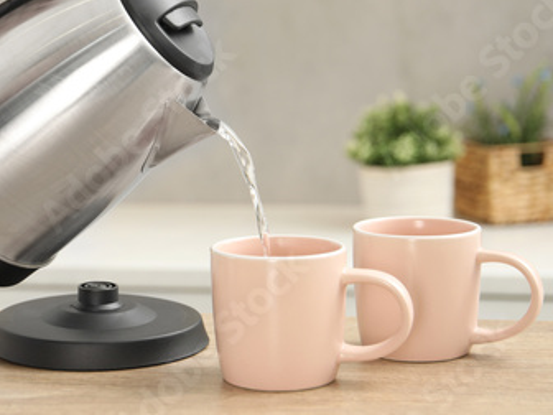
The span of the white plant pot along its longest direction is 109 millimetres.
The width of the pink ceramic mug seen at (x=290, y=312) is 122 millimetres.
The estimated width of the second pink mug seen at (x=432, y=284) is 123 millimetres.
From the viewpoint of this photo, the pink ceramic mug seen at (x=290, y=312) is 977 millimetres away.
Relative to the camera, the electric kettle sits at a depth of 1008 millimetres.
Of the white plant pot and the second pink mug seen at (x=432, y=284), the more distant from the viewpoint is the white plant pot.
